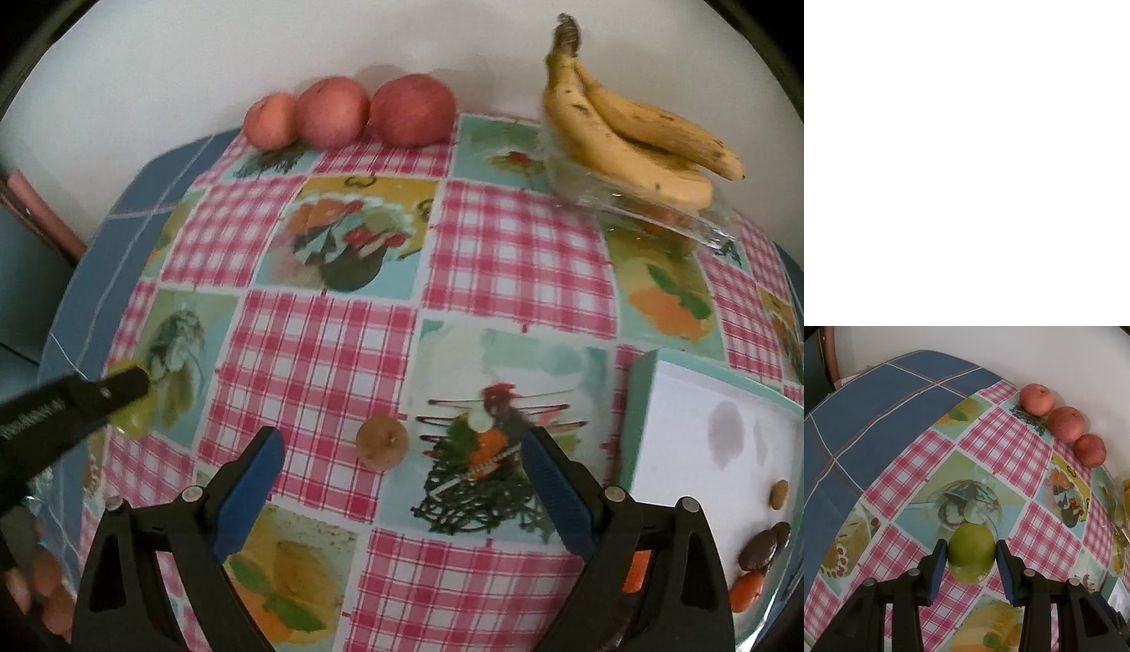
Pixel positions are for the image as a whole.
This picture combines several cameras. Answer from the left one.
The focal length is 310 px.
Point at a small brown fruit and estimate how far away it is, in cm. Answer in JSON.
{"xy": [381, 441], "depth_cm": 13.9}
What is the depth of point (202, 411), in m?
0.177
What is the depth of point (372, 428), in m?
0.144
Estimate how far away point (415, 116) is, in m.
0.208
